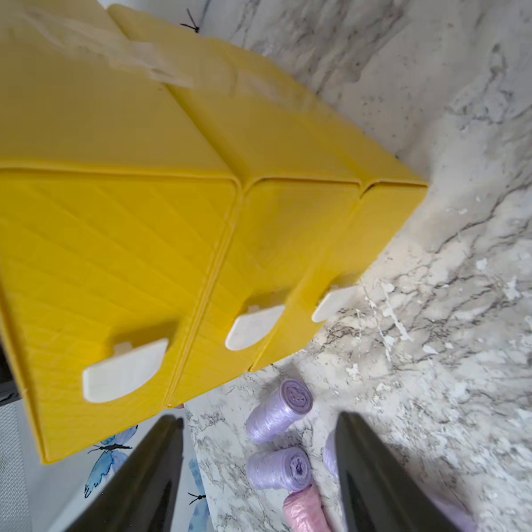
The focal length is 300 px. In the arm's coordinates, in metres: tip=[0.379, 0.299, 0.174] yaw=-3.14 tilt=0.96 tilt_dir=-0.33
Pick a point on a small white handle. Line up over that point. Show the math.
Small white handle: at (117, 375)
Spot straight below the gripper: (462, 319)
Error right in the picture ≈ -0.064 m
Error up in the picture ≈ -0.002 m
Picture right, in the arm's axes = (cos(yaw), sin(yaw)) = (cos(-3.14), sin(-3.14)) = (-1.000, -0.002)
Picture up, in the arm's axes = (-sin(yaw), cos(yaw)) = (0.002, -1.000)
Move = error right × picture right + error up × picture up = -0.064 × (-1.000, -0.002) + (-0.002) × (0.002, -1.000) = (0.064, 0.002) m
Goal = tip + move = (0.379, 0.299) + (0.064, 0.002) = (0.443, 0.301) m
Length of the move = √(0.064² + 0.002²) = 0.064 m
Lined up already (within 0.02 m)? 0.064 ≥ 0.02, so no
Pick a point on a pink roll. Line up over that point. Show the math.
Pink roll: at (303, 508)
Spot straight below the gripper: (462, 319)
Error right in the picture ≈ -0.109 m
Error up in the picture ≈ -0.224 m
Picture right, in the arm's axes = (cos(yaw), sin(yaw)) = (cos(-3.14), sin(-3.14)) = (-1.000, -0.002)
Picture up, in the arm's axes = (-sin(yaw), cos(yaw)) = (0.002, -1.000)
Move = error right × picture right + error up × picture up = -0.109 × (-1.000, -0.002) + (-0.224) × (0.002, -1.000) = (0.109, 0.224) m
Goal = tip + move = (0.379, 0.299) + (0.109, 0.224) = (0.488, 0.523) m
Length of the move = √(0.109² + 0.224²) = 0.249 m
Lined up already (within 0.02 m)? 0.249 ≥ 0.02, so no
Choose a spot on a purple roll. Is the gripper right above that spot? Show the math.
Purple roll: at (286, 407)
Spot straight below the gripper: (462, 319)
Error right in the picture ≈ -0.127 m
Error up in the picture ≈ -0.118 m
Picture right, in the arm's axes = (cos(yaw), sin(yaw)) = (cos(-3.14), sin(-3.14)) = (-1.000, -0.002)
Picture up, in the arm's axes = (-sin(yaw), cos(yaw)) = (0.002, -1.000)
Move = error right × picture right + error up × picture up = -0.127 × (-1.000, -0.002) + (-0.118) × (0.002, -1.000) = (0.127, 0.118) m
Goal = tip + move = (0.379, 0.299) + (0.127, 0.118) = (0.506, 0.417) m
Length of the move = √(0.127² + 0.118²) = 0.173 m
Lined up (within 0.02 m)? 0.173 ≥ 0.02, so no
